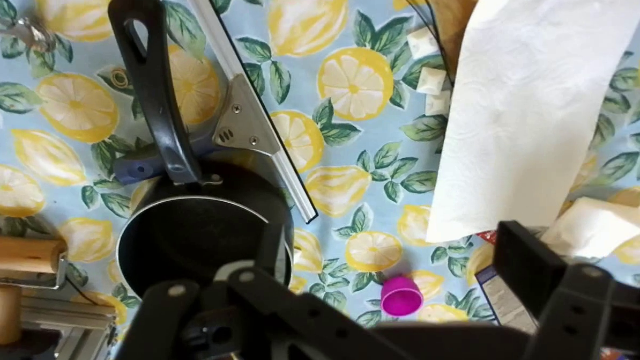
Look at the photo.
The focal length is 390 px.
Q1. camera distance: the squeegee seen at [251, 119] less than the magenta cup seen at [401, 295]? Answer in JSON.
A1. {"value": true}

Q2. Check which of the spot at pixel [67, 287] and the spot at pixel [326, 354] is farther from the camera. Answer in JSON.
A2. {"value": "spot at pixel [67, 287]"}

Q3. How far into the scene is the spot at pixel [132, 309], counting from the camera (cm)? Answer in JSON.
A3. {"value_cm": 55.0}

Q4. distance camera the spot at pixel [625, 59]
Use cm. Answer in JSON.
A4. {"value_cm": 40.4}

